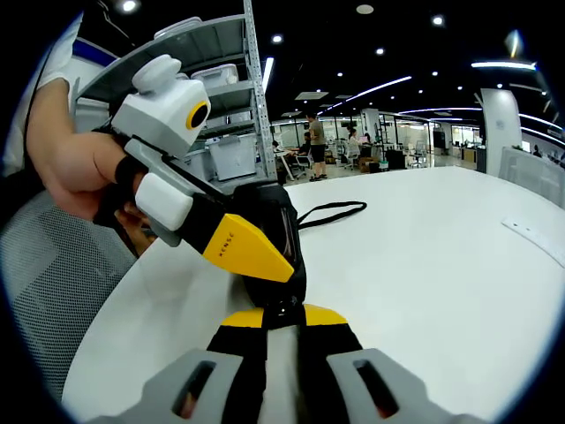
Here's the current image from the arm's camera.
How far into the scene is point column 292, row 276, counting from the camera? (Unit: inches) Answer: About 4.4 in.
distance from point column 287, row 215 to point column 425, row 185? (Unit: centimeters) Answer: Looks like 42.7 cm.
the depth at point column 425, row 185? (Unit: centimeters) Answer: About 35.8 cm from the camera.
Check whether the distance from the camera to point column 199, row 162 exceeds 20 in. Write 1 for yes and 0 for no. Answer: 1
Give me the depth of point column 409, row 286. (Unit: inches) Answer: About 4.6 in from the camera.
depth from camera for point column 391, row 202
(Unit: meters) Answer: Maybe 0.286 m.
